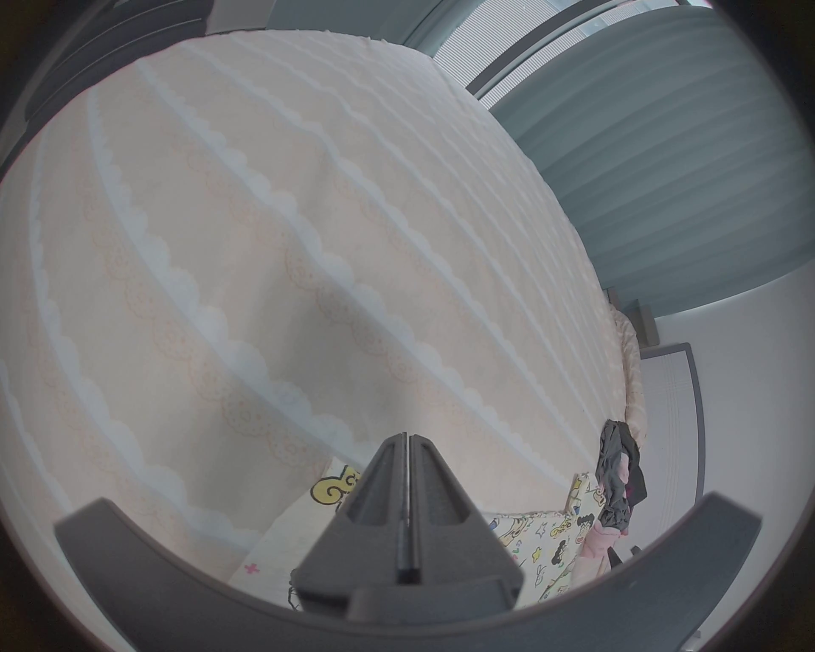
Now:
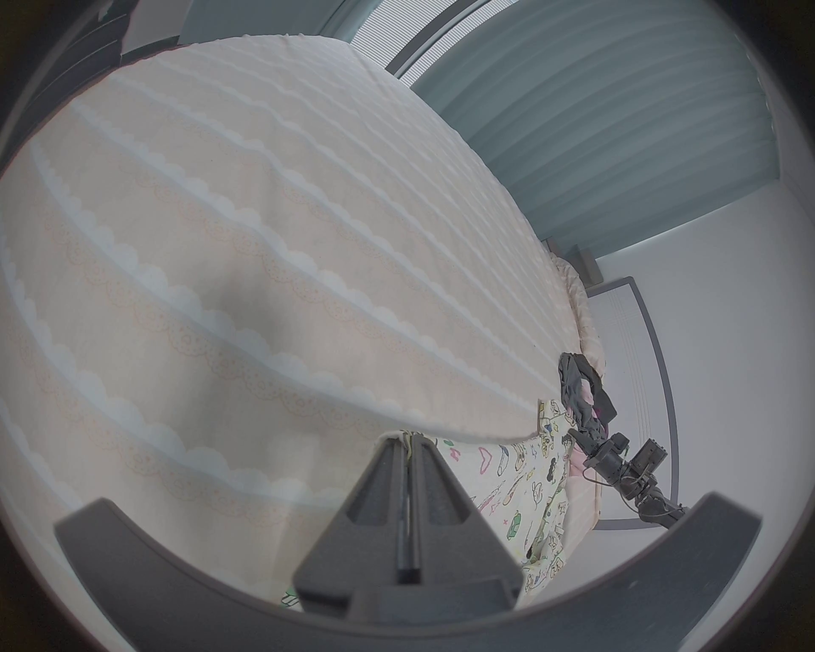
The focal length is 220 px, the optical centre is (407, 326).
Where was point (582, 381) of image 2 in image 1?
[622, 455]
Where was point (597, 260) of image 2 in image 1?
[656, 319]
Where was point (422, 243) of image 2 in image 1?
[487, 272]
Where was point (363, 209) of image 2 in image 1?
[426, 220]
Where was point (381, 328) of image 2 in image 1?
[419, 371]
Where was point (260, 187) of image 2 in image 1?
[308, 172]
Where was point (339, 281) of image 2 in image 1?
[379, 301]
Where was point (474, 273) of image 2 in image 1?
[537, 317]
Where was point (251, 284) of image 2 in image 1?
[265, 283]
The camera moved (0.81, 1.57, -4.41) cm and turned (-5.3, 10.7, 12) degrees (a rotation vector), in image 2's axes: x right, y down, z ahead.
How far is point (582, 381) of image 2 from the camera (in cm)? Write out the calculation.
In image 1: (622, 455)
Lens distortion: too large to triangulate
Estimated depth ≈ 55.2 cm
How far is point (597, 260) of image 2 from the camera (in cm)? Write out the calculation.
In image 1: (656, 319)
Lens distortion: too large to triangulate
Estimated depth ≈ 136.3 cm
